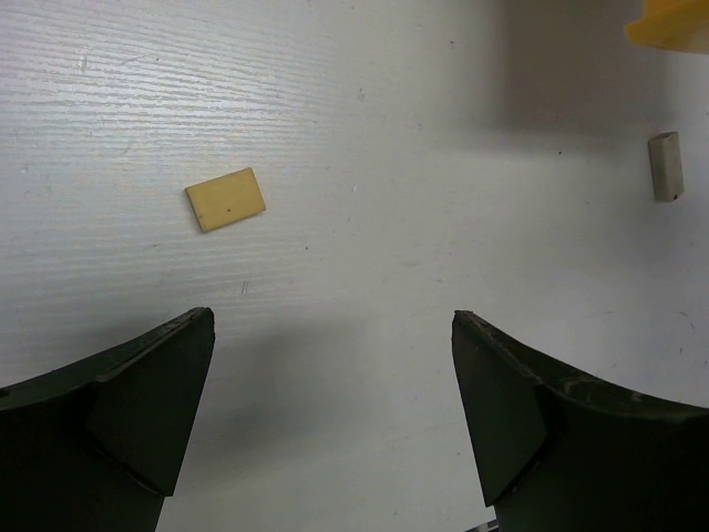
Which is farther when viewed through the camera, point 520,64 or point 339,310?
point 520,64

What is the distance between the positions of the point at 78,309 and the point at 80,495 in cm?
14.2

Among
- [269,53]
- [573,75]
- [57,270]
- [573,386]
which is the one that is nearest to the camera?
[573,386]

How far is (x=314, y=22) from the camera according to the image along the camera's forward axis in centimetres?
22.3

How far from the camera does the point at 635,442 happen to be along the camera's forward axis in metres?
0.053

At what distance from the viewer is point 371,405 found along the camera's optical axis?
0.273m

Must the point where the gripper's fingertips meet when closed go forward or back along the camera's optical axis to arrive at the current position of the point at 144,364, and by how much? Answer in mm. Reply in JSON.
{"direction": "back", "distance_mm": 49}

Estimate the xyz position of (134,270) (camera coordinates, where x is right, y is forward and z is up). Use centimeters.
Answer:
(-10.0, 20.4, 0.0)

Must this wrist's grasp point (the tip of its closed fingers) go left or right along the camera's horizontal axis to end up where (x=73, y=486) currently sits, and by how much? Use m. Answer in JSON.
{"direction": "left", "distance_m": 0.042}

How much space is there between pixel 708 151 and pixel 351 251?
1.186 ft

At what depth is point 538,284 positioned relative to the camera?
320 millimetres

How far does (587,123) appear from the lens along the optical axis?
317mm

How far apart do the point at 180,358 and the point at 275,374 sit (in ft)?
0.414

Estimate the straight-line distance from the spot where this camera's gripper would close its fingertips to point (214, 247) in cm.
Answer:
9.6

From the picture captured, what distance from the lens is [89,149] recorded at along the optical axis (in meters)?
0.189

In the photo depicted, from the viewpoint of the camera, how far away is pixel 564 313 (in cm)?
33.6

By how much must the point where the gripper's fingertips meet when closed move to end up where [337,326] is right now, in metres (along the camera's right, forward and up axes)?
(0.000, 0.105, -0.016)

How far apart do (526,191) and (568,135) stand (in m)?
0.055

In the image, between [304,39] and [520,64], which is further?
[520,64]

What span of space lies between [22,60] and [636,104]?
396mm

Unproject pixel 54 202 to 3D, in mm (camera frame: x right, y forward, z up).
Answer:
(-126, 187, 29)

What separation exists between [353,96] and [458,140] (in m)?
0.075

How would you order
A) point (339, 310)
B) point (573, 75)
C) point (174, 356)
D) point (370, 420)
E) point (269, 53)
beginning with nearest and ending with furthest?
point (174, 356)
point (269, 53)
point (339, 310)
point (370, 420)
point (573, 75)

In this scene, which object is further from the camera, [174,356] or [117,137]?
[117,137]

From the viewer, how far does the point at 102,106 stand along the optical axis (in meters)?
0.189

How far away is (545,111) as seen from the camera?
11.73 inches

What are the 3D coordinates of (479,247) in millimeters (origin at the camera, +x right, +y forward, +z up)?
(89, 291, 15)
